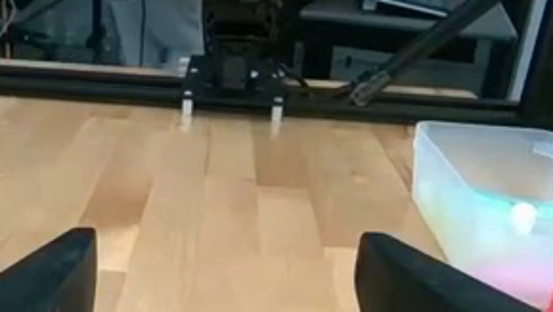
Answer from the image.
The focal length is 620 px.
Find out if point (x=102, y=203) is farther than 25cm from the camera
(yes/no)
Yes.

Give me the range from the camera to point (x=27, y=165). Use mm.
553mm.

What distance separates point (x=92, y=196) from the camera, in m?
0.516m.

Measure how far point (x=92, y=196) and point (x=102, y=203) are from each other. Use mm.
19mm.

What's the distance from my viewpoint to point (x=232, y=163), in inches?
24.2in.

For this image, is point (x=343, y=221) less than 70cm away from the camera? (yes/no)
Yes.

